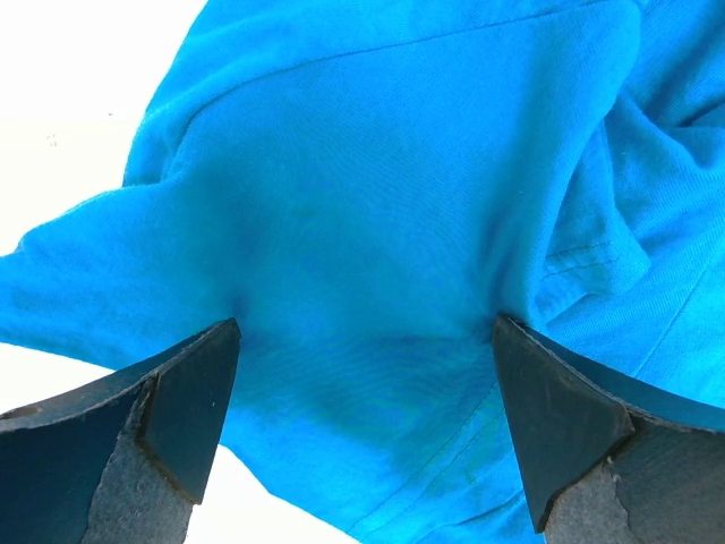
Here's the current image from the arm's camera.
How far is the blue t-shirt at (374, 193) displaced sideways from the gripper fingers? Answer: right by 0.3 cm
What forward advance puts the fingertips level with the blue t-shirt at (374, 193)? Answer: 2.3 cm
